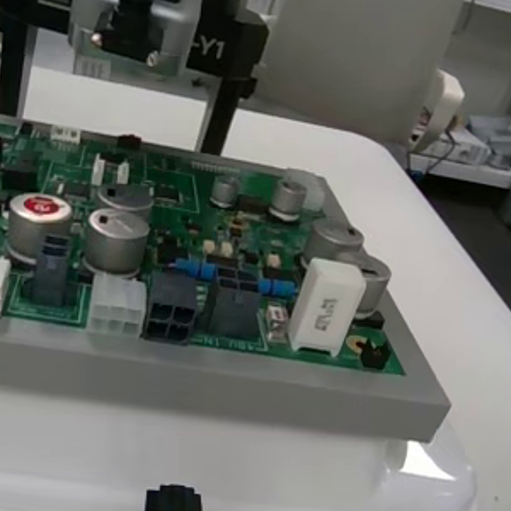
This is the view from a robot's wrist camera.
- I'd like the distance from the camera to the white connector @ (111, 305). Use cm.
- 17.2 centimetres
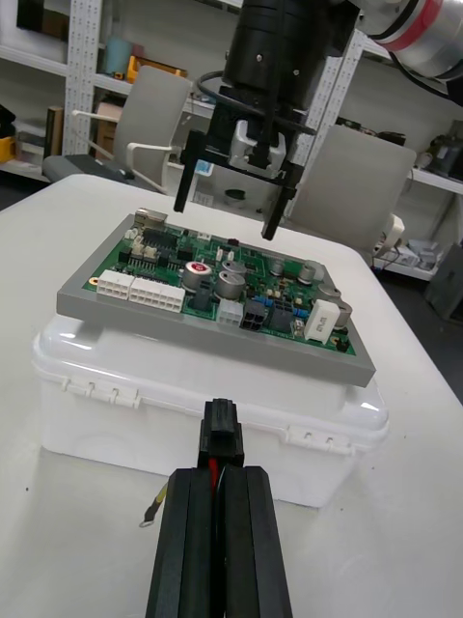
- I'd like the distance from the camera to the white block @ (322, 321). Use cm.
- 23.0 centimetres
